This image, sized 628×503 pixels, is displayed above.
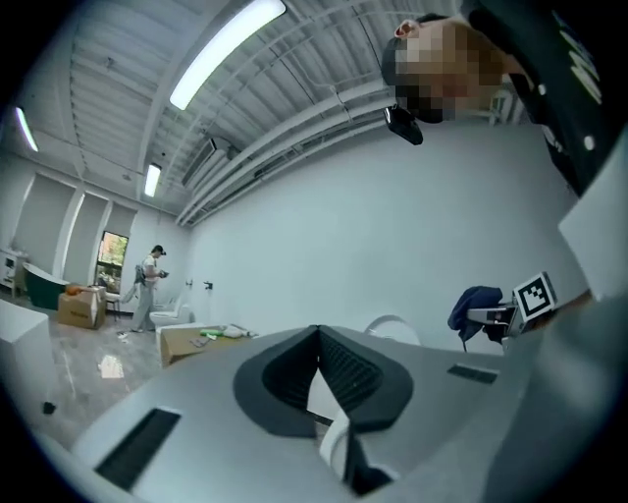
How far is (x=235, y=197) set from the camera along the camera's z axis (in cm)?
207.5

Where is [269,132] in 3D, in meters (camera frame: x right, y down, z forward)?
(-0.422, -1.147, 1.141)

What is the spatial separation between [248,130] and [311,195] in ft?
3.83

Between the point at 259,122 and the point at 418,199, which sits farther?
the point at 259,122

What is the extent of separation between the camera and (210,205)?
8.089 feet

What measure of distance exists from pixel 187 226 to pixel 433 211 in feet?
15.37

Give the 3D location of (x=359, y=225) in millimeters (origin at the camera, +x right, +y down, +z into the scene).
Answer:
(333, -207, 1054)

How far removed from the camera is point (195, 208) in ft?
7.85

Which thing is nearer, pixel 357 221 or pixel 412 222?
pixel 412 222

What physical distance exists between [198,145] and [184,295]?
9.109 feet

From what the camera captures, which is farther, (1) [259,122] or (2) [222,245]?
(2) [222,245]

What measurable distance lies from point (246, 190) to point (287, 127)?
112.2 centimetres

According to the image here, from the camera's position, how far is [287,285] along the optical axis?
125.6 cm

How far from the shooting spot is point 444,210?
76.7 centimetres

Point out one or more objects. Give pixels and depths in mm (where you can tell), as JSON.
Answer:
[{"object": "blue cloth", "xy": [473, 305]}, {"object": "toilet lid", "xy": [392, 330], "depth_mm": 718}]

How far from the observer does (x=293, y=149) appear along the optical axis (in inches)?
54.69

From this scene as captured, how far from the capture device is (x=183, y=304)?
7.223 ft

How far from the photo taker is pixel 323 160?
138.9 cm
